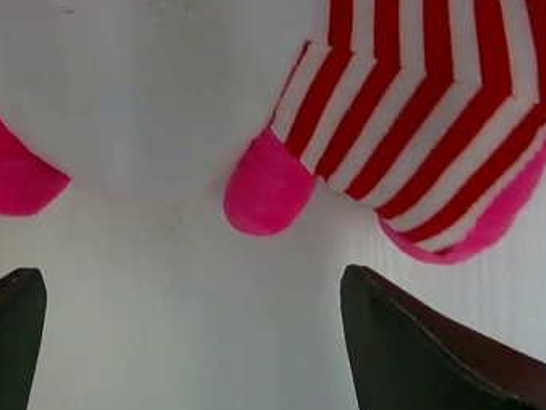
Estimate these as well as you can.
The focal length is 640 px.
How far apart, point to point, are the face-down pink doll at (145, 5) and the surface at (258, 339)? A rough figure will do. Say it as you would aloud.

One hundred fifty-six millimetres.

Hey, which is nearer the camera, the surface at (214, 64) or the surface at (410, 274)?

The surface at (214, 64).

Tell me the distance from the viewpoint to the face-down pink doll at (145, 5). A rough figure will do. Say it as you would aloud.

One hundred sixty-four millimetres.

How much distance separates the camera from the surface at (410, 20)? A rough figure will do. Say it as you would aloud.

One hundred seventy-one millimetres.

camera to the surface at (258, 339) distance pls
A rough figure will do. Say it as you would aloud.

Two hundred seventy-two millimetres.

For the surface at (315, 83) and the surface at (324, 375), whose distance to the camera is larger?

The surface at (324, 375).

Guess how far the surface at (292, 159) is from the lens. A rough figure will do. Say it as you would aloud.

One hundred ninety-six millimetres.

